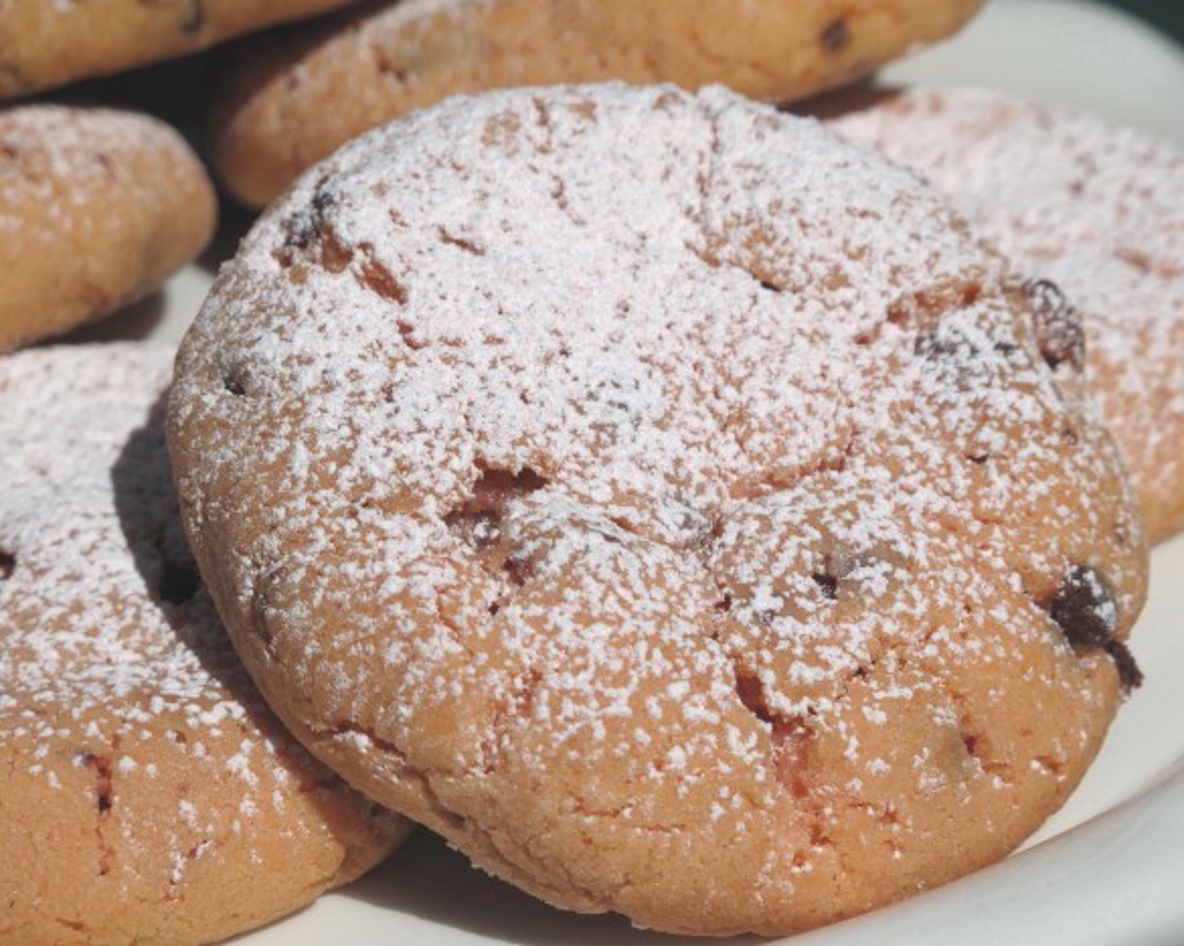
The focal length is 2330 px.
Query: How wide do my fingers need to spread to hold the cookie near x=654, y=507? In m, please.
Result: 0.07m
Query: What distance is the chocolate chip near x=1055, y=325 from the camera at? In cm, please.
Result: 17cm
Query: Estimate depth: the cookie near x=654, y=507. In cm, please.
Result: 15cm
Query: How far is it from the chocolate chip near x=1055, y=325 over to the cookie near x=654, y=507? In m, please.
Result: 0.04m
